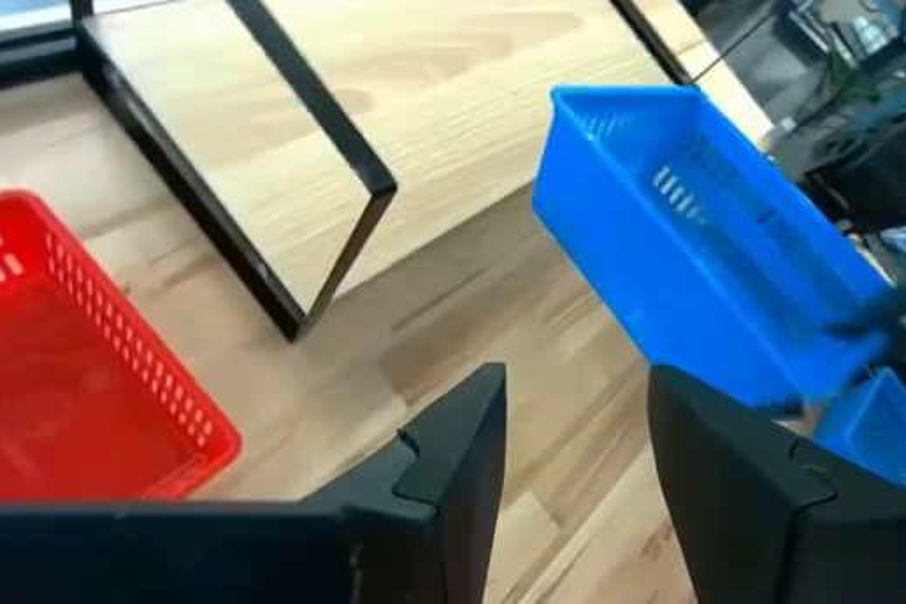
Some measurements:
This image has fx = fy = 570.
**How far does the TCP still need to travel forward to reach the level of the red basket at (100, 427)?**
That'd be 14.0 centimeters.

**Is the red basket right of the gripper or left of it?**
My answer: left.

